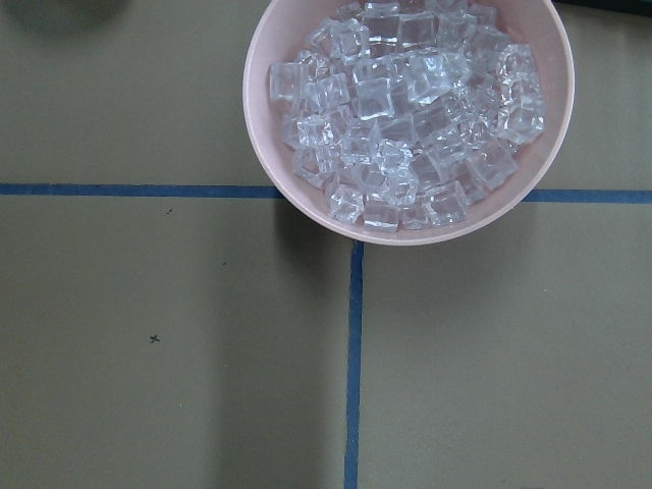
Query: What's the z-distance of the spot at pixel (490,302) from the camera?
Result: 37.3cm
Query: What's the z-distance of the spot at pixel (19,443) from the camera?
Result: 39.9cm
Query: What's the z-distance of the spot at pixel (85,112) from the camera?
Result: 41.7cm
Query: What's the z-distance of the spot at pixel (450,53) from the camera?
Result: 32.0cm
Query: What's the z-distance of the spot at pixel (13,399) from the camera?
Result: 40.3cm
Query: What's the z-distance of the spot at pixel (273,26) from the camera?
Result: 31.3cm
